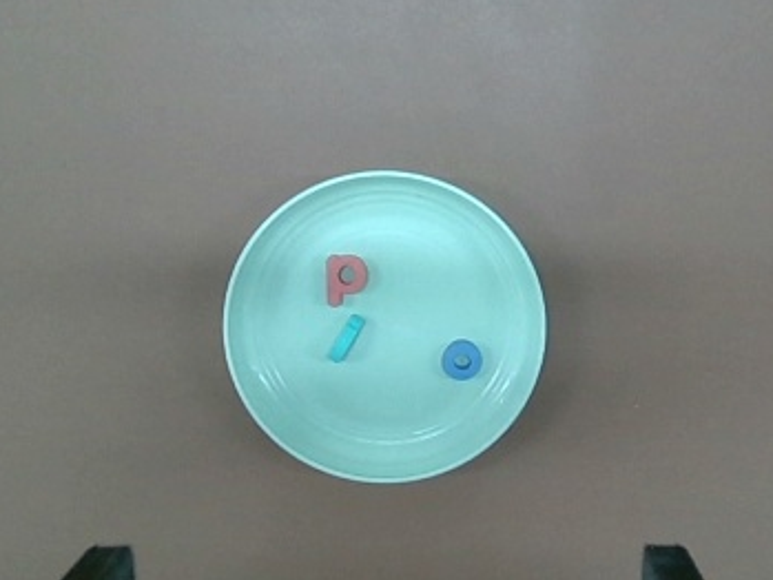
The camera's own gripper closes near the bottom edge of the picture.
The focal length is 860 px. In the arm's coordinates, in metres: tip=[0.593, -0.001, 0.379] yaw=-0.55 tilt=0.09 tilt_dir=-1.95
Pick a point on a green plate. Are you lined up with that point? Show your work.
Green plate: pixel (373, 417)
Spot straight below the gripper: (418, 231)
Offset right in the picture ≈ -0.034 m
Offset up in the picture ≈ -0.121 m
Picture right, in the arm's axes = (cos(yaw), sin(yaw)) = (cos(-0.55), sin(-0.55)) = (0.853, -0.523)
Picture up, in the arm's axes = (-sin(yaw), cos(yaw)) = (0.523, 0.853)
Move = offset right × picture right + offset up × picture up = -0.034 × (0.853, -0.523) + (-0.121) × (0.523, 0.853) = (-0.092, -0.085) m
Goal = tip + move = (0.593, -0.001) + (-0.092, -0.085) = (0.501, -0.086) m
Length of the move = √((-0.092)² + (-0.085)²) = 0.125 m
Lined up (within 0.02 m)? 0.125 ≥ 0.02, so no
